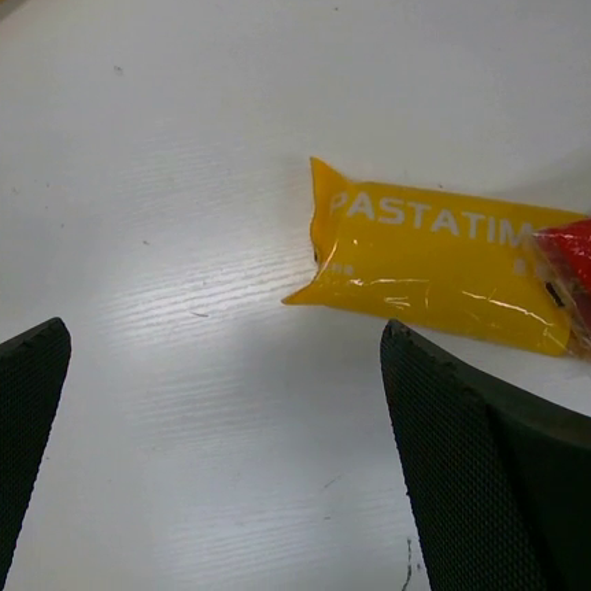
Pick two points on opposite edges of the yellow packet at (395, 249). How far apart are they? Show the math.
Actual size ~ 12.2 cm
Edges: (311, 233), (537, 277)
Apparent size = sqrt((537 - 311)**2 + (277 - 233)**2) = 230 px
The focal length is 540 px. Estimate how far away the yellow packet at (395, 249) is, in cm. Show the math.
Depth = focal length * actual size / apparent size = 540 * 12.2 / 230 = 28.6 cm
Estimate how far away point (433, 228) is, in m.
0.290
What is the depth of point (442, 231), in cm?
29.0
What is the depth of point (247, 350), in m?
0.328
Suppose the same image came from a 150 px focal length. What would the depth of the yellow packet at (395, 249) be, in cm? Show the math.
Depth = focal length * actual size / apparent size = 150 * 12.2 / 230 = 8.0 cm
